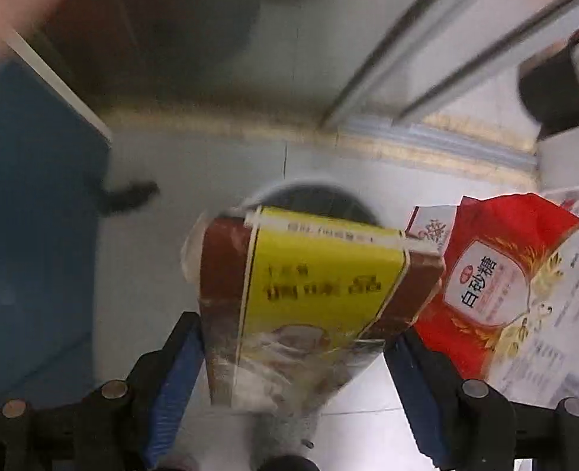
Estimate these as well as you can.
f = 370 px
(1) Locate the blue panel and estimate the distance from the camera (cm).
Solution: column 24, row 235, 32.7cm
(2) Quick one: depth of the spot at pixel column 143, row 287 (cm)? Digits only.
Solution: 68.7
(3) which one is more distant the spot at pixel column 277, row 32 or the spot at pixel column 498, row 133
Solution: spot at pixel column 498, row 133
